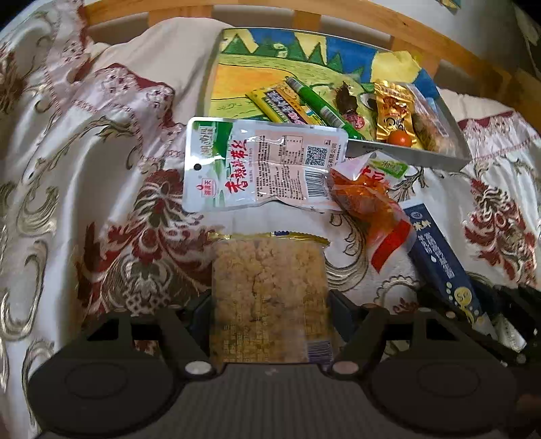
Along the viewing direction, how far away is pixel 373,352? (Unit: millimeters)
=> The camera is 65mm from pixel 373,352.
Of the two, pixel 454,363 and pixel 330,124, which is closest to the camera?
=> Should be pixel 454,363.
Which lies at the greater depth: pixel 235,258 or pixel 251,168?
=> Pixel 251,168.
From the viewpoint of this shot, is pixel 122,339 under 30mm away? Return a boolean.
=> False
